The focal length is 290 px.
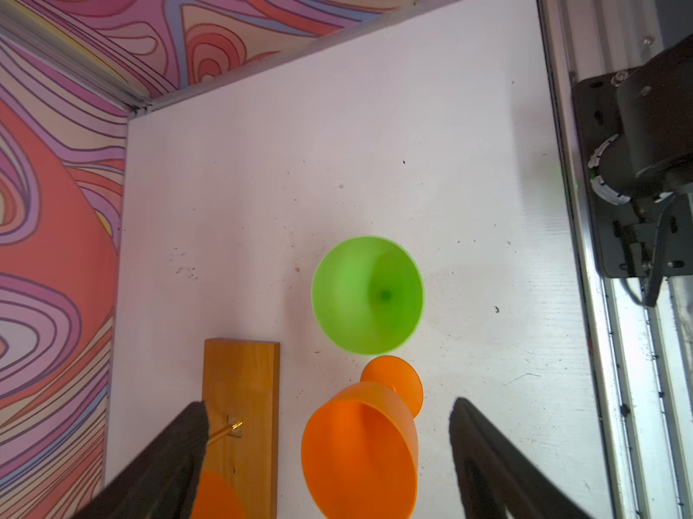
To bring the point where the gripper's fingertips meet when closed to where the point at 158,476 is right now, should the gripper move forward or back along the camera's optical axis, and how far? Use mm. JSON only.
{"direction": "back", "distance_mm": 29}

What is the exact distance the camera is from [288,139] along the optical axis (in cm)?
44.7

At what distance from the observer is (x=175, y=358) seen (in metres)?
0.46

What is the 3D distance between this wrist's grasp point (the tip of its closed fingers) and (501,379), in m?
0.30

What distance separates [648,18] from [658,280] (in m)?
0.26

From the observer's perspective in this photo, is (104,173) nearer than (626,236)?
No

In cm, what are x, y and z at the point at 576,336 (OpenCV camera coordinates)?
(23.3, 7.4, 32.2)

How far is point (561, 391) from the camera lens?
320 mm

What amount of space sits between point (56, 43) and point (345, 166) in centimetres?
55.1

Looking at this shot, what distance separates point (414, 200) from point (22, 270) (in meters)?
0.61

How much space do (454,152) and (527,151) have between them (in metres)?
0.08

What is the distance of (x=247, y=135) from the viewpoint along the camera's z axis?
47.1 centimetres

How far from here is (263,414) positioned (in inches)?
15.10

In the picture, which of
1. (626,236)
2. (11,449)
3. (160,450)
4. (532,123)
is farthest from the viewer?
(11,449)

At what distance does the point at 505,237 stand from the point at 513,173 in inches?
2.83

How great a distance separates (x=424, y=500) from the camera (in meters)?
0.34

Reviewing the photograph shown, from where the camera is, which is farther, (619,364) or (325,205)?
(325,205)

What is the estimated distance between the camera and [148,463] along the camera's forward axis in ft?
0.22

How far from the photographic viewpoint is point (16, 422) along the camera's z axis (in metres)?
0.40

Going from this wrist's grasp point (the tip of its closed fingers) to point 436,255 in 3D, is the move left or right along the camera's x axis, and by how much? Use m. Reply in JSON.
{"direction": "right", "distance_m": 0.117}

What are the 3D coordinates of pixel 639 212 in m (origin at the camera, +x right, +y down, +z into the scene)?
(0.282, -0.043, 0.308)

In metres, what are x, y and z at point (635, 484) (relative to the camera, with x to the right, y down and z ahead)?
(0.269, 0.199, 0.302)

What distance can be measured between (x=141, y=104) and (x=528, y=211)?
29.54 inches

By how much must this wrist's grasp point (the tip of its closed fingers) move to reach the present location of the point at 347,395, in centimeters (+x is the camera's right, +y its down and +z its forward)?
(0.9, 4.5, 12.2)

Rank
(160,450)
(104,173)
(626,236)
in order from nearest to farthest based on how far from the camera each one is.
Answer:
(160,450), (626,236), (104,173)

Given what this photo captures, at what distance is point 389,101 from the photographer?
16.04 inches

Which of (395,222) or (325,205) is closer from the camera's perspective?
(395,222)
